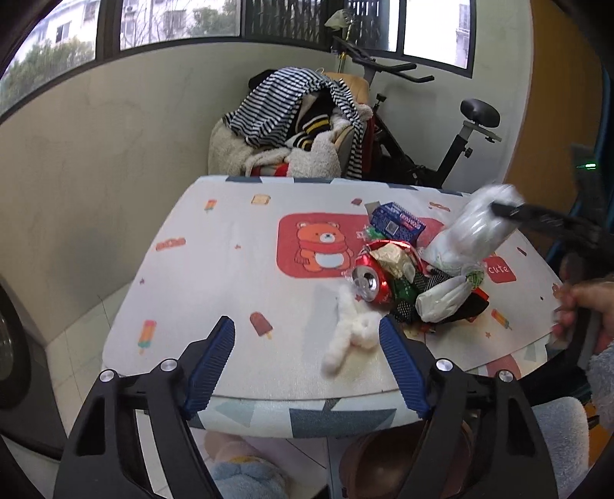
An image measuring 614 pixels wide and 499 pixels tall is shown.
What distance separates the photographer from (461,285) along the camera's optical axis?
0.254 metres

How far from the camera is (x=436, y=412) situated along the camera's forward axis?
0.167 feet

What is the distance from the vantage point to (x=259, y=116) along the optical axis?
2.616 ft

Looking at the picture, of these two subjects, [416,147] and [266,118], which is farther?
[416,147]

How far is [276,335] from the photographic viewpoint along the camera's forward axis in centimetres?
27.8

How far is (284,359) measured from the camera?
25.6 centimetres

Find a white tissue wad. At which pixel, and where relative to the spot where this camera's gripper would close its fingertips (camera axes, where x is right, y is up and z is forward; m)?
[349,338], offset (0.054, -0.066, 0.141)

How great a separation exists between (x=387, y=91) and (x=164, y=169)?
1326mm

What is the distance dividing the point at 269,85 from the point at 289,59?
0.450 meters

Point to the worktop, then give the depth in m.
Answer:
(215, 268), 0.354 m

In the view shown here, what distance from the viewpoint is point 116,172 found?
672mm

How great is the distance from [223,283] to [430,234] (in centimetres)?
41.5

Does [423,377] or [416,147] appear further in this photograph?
[416,147]

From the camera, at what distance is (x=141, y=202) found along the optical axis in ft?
2.741

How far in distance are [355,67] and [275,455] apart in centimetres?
196.3

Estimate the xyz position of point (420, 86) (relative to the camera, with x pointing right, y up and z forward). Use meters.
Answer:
(0.665, 0.980, 0.987)

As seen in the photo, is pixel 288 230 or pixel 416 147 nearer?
pixel 288 230

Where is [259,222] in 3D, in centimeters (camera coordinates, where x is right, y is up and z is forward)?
(-9.0, 6.5, 45.2)

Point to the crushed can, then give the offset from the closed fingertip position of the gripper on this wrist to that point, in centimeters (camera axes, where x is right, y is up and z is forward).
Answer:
(370, 282), offset (8.6, -0.1, 17.3)

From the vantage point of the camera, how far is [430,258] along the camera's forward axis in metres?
0.283
